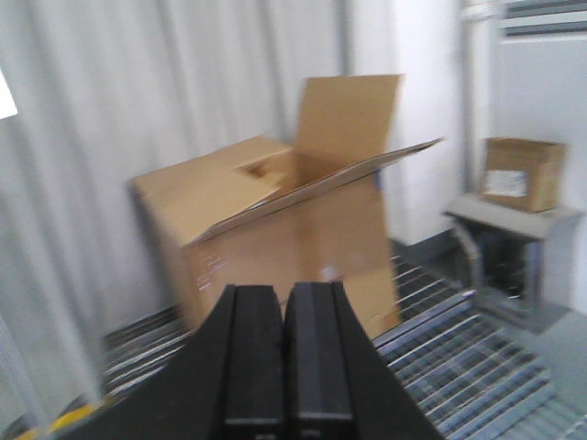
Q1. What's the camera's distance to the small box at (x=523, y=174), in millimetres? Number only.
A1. 1323

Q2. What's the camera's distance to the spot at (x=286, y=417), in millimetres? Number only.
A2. 71

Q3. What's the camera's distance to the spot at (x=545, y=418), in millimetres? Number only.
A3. 1100

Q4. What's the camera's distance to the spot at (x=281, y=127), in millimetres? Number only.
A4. 1549

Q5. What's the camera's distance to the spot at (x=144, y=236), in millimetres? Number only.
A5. 1482

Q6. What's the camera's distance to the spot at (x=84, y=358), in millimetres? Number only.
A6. 1364

